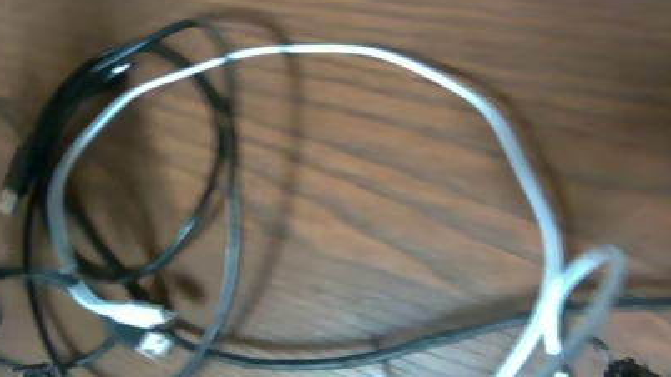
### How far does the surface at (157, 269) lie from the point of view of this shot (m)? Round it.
0.27 m

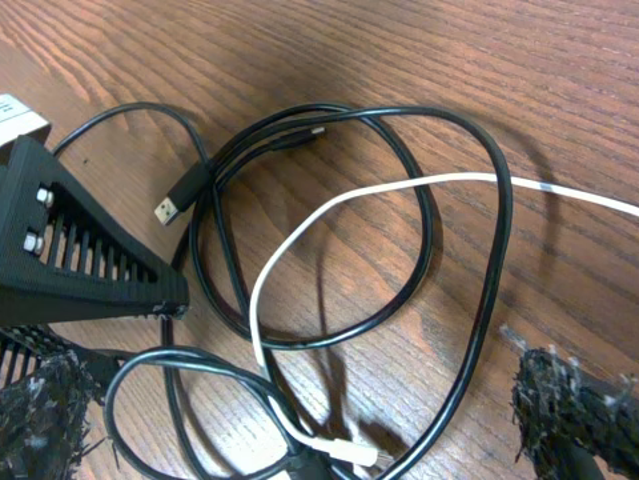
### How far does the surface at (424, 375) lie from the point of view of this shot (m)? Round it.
0.19 m

